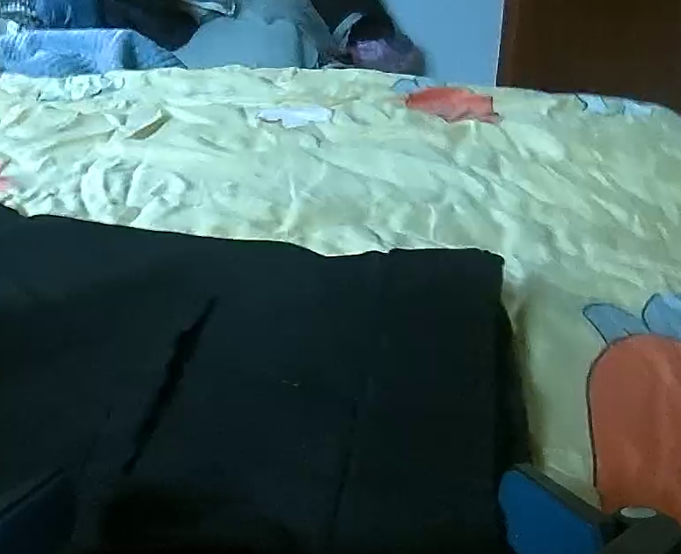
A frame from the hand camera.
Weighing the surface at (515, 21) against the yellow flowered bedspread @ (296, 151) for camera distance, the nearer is the yellow flowered bedspread @ (296, 151).
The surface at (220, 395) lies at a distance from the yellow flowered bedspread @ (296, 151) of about 0.306 m.
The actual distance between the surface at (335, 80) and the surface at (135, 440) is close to 0.567 m.
